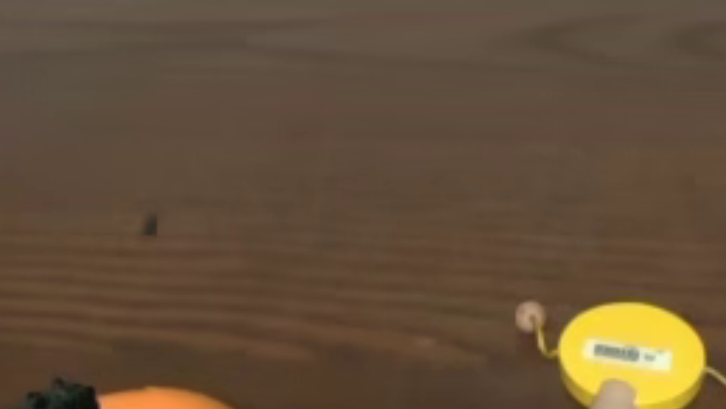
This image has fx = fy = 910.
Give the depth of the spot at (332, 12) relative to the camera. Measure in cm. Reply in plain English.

It's about 58 centimetres away.

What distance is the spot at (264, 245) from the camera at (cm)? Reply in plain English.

It's 40 centimetres away.

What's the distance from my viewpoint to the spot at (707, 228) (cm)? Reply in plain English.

The camera is 36 centimetres from the spot at (707, 228).

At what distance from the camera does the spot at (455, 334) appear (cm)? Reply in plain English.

The spot at (455, 334) sits about 34 centimetres away.

